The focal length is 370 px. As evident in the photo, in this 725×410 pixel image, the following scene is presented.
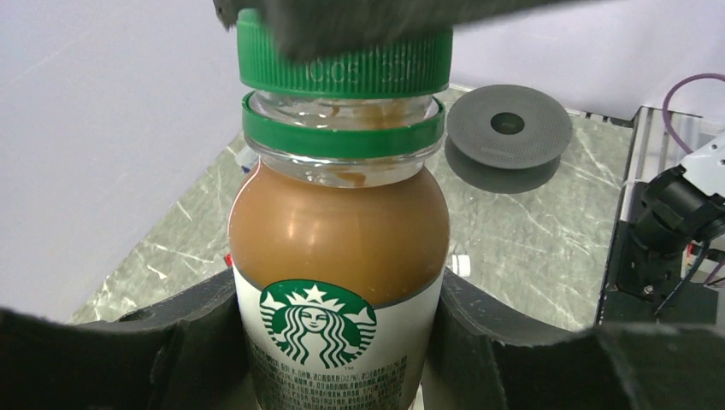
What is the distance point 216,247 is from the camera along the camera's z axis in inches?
24.61

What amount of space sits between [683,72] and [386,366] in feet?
2.60

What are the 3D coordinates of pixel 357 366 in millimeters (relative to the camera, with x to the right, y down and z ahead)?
(-1, 34, 79)

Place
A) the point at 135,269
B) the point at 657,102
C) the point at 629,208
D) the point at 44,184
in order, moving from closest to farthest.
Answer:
the point at 44,184 < the point at 629,208 < the point at 135,269 < the point at 657,102

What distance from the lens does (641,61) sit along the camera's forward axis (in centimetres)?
62.4

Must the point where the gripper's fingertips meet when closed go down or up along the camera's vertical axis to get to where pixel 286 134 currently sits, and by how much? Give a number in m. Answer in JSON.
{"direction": "up", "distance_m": 0.030}

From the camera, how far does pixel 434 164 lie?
0.67 m

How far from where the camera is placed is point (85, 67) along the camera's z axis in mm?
500

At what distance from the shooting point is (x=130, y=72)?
1.808 ft

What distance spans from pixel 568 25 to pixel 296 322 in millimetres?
754

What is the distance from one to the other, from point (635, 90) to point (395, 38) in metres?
0.81

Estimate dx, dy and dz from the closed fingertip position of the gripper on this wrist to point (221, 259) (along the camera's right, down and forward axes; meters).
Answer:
(-0.226, 0.069, 0.461)

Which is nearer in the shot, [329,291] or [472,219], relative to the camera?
[329,291]

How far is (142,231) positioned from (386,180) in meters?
0.71

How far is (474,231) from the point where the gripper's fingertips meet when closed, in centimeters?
47.1

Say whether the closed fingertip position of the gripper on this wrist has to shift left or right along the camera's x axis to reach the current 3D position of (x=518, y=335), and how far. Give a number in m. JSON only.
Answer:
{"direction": "right", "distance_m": 0.034}

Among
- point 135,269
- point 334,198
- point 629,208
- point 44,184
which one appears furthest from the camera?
point 135,269

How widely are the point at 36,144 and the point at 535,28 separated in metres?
0.80

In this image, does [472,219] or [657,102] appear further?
[657,102]

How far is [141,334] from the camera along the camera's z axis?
0.05 m

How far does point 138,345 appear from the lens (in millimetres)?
50

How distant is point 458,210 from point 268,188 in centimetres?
56.4

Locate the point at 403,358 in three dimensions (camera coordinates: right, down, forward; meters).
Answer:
(0.010, 0.035, 0.085)

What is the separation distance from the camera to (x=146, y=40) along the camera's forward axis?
1.830 ft

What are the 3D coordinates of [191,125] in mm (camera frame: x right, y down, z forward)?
(-314, -150, 676)

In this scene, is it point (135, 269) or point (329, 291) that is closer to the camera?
point (329, 291)

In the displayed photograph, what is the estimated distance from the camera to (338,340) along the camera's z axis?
0.245ft
